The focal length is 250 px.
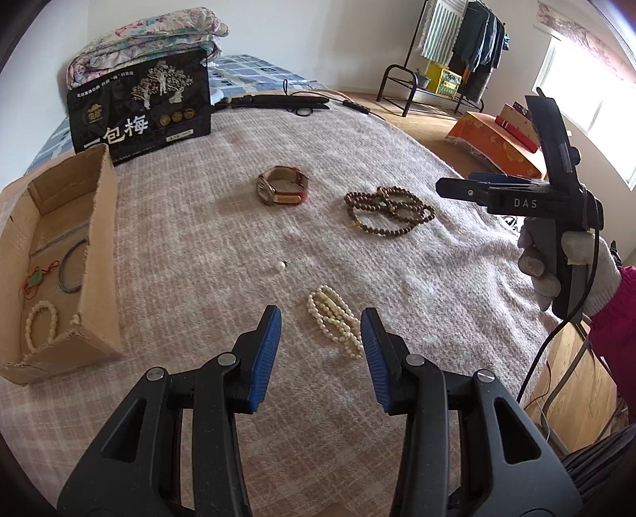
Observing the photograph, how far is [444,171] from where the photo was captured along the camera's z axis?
1.301 ft

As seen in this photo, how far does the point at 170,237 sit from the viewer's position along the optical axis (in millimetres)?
211

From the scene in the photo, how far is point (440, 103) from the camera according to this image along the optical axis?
7.331 ft

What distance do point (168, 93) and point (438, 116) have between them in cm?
245.7

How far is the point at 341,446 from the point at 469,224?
0.325 meters

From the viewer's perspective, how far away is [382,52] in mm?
1580

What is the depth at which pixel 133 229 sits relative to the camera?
20.8 centimetres

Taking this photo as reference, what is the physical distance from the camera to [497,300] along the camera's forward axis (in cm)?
23.6

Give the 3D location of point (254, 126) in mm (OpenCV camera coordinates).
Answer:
(-113, -219, 382)

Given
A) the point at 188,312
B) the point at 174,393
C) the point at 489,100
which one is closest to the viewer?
the point at 174,393

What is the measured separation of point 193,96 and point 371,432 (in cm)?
46.3

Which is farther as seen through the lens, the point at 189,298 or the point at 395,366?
the point at 189,298

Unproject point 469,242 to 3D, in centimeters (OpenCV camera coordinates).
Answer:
(19.9, -1.1, 28.0)

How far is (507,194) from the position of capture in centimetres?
13.5

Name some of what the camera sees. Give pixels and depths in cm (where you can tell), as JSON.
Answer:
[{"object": "brown bead necklace", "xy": [388, 210]}, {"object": "black snack bag", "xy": [139, 109], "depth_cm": 24.7}, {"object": "cardboard box", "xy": [99, 255]}, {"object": "cream bead bracelet", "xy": [40, 324]}, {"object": "single white pearl", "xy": [280, 266], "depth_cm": 21.1}, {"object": "dark bangle", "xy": [71, 266]}]

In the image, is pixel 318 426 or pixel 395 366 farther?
pixel 318 426

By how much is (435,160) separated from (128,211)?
50.6 cm

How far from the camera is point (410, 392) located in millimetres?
63
